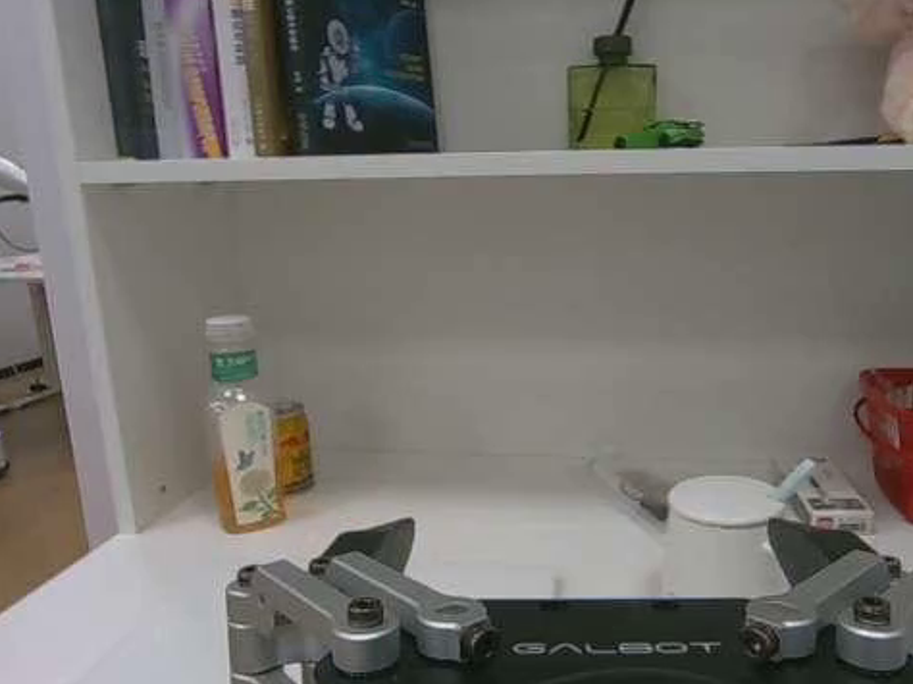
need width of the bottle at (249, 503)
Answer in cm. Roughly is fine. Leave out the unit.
5
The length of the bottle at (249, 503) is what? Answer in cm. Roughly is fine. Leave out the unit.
20
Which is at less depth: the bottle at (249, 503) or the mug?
mug
